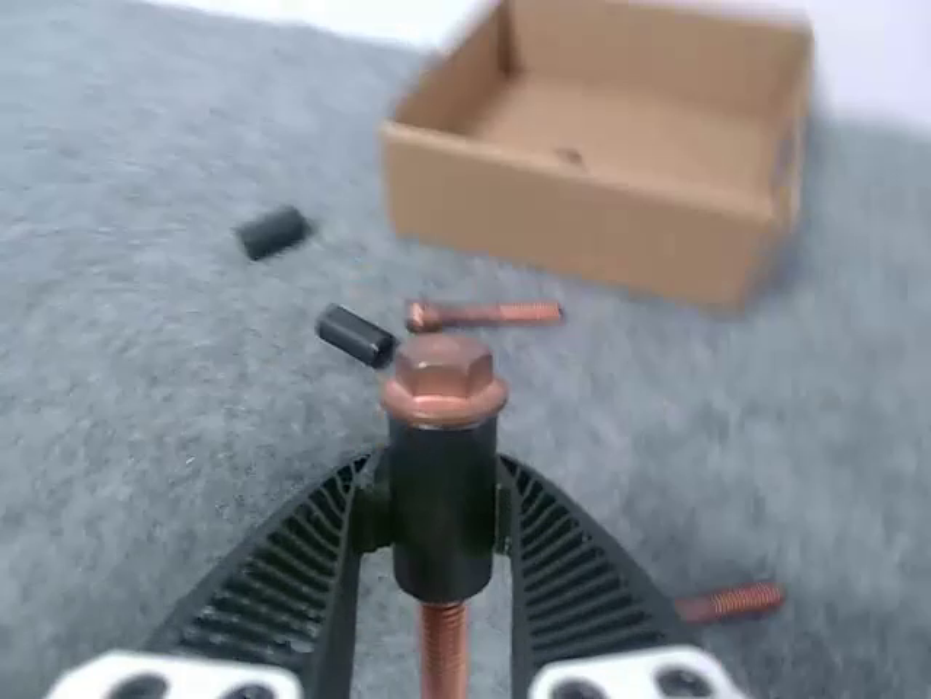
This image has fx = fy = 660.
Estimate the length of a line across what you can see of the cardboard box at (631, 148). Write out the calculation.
Real size ≈ 19.0 cm
Opposite edges: (391, 119), (800, 169)
Size in pixels = √((800 - 391)² + (169 - 119)²) = 412 px
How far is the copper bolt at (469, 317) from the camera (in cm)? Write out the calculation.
Real size ≈ 7.4 cm
Opposite edges: (406, 317), (562, 317)
Size in pixels = 562 - 406 = 156 px
Depth = focal length × real size / size in pixels = 660 × 7.4 / 156 = 31.3 cm
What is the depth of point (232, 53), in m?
0.47
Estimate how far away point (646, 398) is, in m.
0.29
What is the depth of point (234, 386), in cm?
29.8
